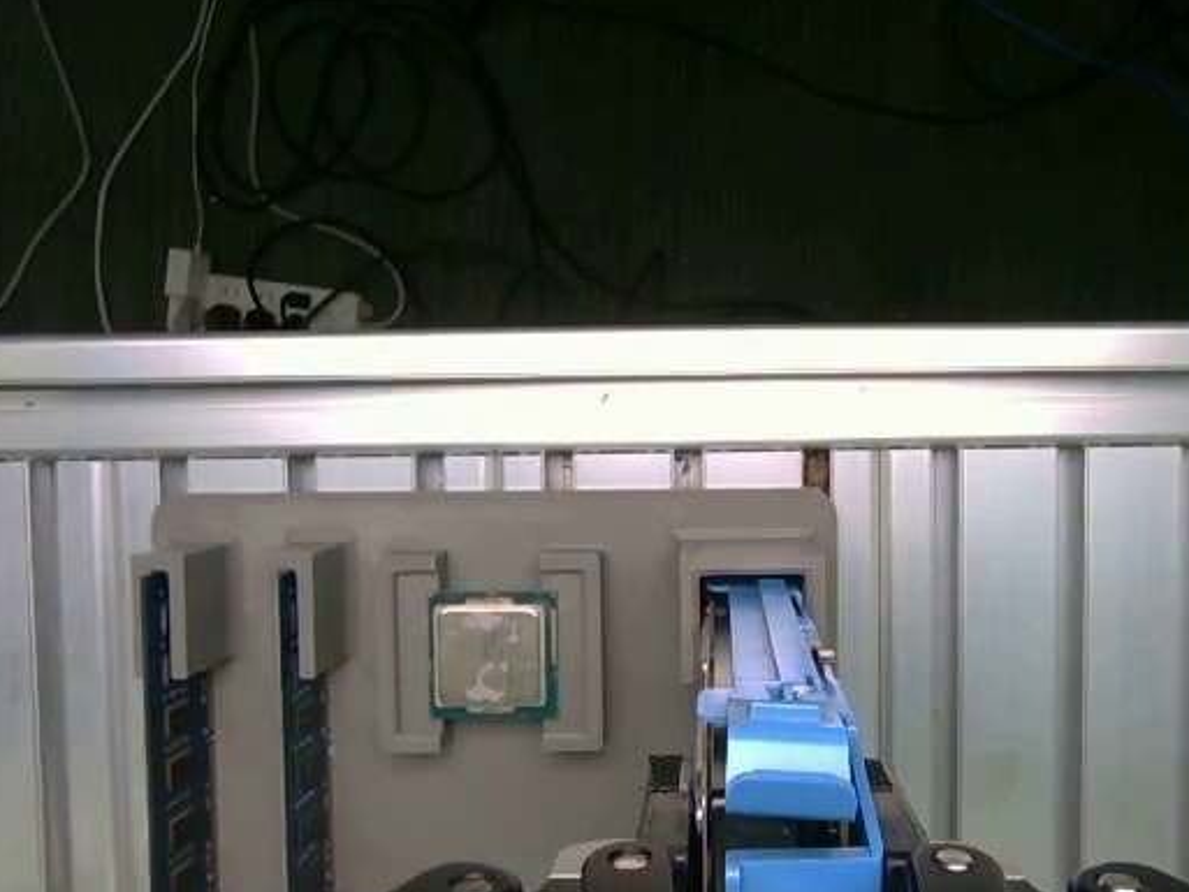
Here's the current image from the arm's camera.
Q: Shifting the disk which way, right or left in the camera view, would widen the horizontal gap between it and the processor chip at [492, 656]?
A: right
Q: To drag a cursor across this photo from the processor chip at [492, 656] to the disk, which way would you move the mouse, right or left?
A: right
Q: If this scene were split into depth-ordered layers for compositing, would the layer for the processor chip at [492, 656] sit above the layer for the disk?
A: no
